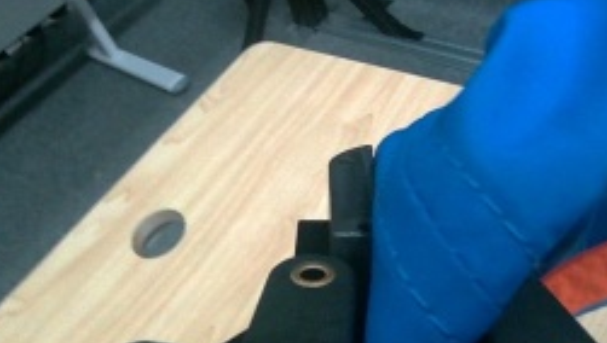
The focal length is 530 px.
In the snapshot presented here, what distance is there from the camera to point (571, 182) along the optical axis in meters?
0.060

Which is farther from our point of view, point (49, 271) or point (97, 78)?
point (97, 78)

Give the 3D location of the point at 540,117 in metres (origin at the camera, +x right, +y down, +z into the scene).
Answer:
(0.028, -0.006, 0.060)

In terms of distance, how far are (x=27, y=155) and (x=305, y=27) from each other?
0.940m

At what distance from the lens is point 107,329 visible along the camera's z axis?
1.353 ft

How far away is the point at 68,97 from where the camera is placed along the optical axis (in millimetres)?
1773

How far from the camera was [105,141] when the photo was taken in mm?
1577

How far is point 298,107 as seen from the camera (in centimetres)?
51.6

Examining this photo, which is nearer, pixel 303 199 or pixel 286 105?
pixel 303 199

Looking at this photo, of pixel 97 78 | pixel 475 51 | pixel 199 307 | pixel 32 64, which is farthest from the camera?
pixel 32 64

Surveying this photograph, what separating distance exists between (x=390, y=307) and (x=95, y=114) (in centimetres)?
174.7

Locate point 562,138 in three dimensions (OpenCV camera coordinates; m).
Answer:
(0.032, -0.004, 0.064)

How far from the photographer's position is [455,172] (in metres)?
0.059

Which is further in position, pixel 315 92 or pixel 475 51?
pixel 475 51

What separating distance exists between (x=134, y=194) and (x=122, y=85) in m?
1.342

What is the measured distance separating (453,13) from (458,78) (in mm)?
273

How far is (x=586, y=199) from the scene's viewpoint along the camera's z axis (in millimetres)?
62

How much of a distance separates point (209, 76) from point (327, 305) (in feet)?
5.326

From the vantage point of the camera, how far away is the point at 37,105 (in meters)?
1.794

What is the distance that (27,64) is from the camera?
1997mm

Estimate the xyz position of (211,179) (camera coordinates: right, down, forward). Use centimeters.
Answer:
(-8.3, 0.8, 48.5)

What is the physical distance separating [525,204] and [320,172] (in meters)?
0.399

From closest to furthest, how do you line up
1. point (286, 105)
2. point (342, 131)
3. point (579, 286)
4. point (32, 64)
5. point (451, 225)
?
point (451, 225) < point (579, 286) < point (342, 131) < point (286, 105) < point (32, 64)
